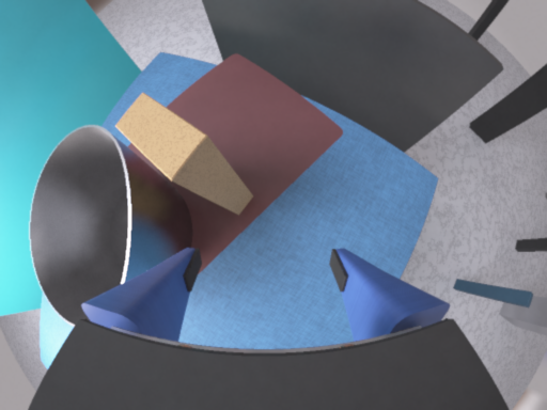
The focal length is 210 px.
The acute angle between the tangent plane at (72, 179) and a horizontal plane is 83 deg.
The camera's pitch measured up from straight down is 9 deg.
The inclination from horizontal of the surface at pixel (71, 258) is 83 deg.
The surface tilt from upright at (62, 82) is 0 deg.
